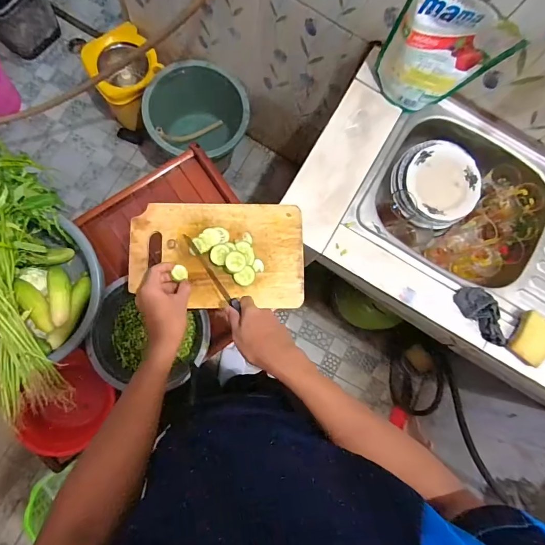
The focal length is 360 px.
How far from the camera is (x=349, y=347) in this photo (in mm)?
1413

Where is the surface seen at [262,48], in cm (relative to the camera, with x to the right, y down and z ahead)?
(-3.4, -63.3, 103.6)

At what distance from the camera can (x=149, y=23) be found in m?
1.183

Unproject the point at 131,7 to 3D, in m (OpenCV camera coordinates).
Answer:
(-0.473, -0.874, 1.173)

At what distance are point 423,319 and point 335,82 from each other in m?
0.680

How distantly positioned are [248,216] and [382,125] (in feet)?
1.364

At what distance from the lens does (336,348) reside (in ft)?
4.611

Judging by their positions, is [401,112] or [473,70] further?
[401,112]

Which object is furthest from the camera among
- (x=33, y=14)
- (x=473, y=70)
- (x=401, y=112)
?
(x=33, y=14)

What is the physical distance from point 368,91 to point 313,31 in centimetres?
23.5

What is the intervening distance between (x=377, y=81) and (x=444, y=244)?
0.405 metres

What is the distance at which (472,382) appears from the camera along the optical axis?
109.5cm

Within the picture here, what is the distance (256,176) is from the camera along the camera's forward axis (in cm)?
149.2

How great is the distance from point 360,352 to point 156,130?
107.7cm

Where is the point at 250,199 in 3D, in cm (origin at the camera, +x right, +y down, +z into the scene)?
(-9.8, -30.4, 149.8)

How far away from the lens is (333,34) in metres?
0.893

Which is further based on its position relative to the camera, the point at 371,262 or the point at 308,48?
the point at 308,48

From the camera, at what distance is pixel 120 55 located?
48.15 inches

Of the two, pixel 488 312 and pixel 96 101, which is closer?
pixel 488 312

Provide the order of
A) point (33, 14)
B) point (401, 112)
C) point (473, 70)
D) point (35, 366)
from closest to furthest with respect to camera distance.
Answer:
1. point (35, 366)
2. point (473, 70)
3. point (401, 112)
4. point (33, 14)

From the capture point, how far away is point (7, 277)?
57.9 cm

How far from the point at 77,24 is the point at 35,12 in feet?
0.476

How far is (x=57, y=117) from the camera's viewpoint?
1395 mm
